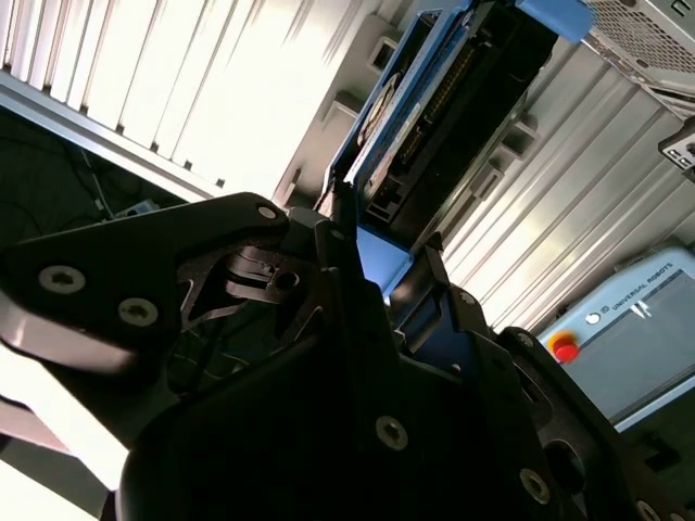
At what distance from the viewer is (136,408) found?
0.065 metres

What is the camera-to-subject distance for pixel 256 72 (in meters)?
0.432

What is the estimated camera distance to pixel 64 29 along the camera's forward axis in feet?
1.370

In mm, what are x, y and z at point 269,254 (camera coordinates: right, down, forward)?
(-19, -1, 105)

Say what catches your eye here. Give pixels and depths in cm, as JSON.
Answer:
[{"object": "disk", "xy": [434, 109], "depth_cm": 12.8}]

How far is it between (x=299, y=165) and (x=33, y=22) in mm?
290

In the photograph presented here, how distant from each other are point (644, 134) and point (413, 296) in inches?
17.97

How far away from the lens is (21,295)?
2.44 inches

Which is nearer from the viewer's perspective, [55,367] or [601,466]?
[55,367]

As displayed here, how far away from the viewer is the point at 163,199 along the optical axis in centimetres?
137.6

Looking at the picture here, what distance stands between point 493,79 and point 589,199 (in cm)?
43.7

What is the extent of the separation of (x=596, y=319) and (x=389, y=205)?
19.50 inches

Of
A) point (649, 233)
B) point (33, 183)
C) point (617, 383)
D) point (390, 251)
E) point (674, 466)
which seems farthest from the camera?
point (674, 466)

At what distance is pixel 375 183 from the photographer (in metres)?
0.141

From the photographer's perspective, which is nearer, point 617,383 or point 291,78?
point 291,78

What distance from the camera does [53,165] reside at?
4.359ft

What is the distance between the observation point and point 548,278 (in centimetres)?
54.4

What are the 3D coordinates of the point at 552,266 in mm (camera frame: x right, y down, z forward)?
(258, 10, 535)
